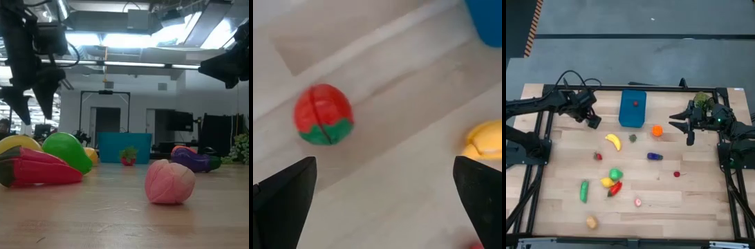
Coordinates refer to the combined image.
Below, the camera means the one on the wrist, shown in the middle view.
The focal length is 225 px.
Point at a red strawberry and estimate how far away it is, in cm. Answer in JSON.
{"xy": [323, 115], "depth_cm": 13.8}
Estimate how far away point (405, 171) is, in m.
0.19
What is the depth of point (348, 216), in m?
0.18
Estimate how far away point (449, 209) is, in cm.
20.0
